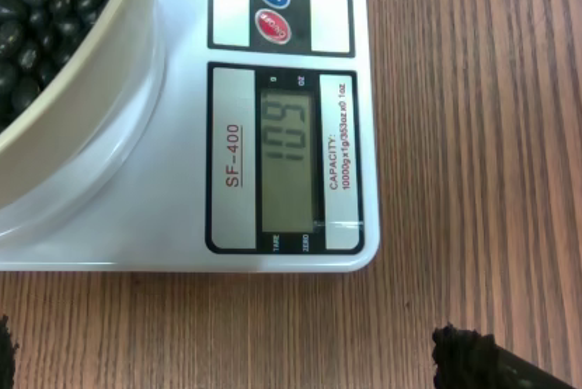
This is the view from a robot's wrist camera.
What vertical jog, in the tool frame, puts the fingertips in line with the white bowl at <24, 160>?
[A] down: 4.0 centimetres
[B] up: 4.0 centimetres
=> [B]
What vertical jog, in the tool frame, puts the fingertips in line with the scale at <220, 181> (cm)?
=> Up: 0.5 centimetres.
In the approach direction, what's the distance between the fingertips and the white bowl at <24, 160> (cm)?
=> 0.6 centimetres.
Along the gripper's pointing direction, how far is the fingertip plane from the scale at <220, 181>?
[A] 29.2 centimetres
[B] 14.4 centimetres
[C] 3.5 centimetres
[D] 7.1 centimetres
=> [D]
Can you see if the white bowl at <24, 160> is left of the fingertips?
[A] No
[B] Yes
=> [B]
